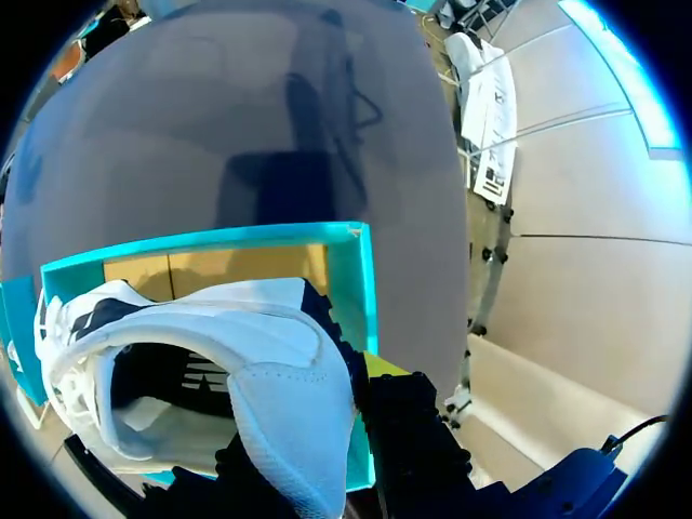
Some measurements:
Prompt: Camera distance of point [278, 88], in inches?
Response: 9.8 inches from the camera.

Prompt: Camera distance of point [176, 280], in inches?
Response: 9.4 inches from the camera.

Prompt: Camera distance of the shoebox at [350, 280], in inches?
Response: 7.3 inches from the camera.

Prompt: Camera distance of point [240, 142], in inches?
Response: 9.8 inches from the camera.

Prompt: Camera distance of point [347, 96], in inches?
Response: 10.8 inches from the camera.

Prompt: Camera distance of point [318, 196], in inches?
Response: 11.0 inches from the camera.

